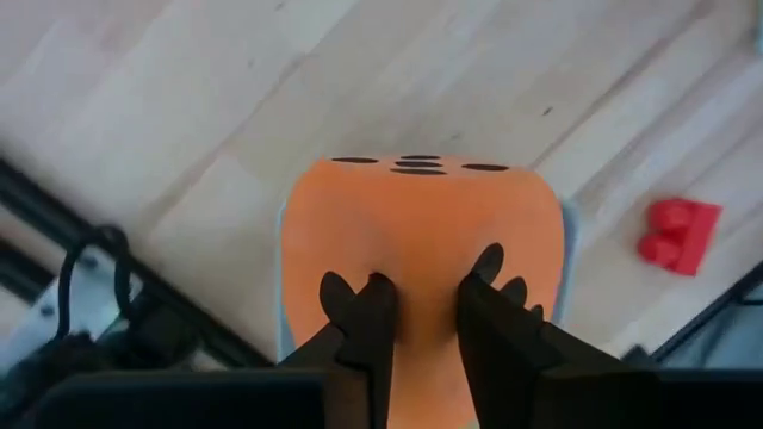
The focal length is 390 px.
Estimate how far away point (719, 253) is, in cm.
35.8
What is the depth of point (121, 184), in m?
0.302
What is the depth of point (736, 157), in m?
0.332
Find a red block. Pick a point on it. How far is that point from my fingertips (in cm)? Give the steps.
Where the fingertips would meet: at (420, 285), depth ≈ 11.0 cm
Red block: at (675, 234), depth ≈ 32.8 cm
Forward = object depth - fingertip depth = 32.8 - 11.0 = 21.8 cm
Right of the fingertips ≈ 24.0 cm
Down from the fingertips ≈ -0.5 cm
Straight-line distance = sqrt(forward^2 + right^2 + down^2) = sqrt(21.8^2 + 24.0^2 + (-0.5)^2) = 32.4 cm
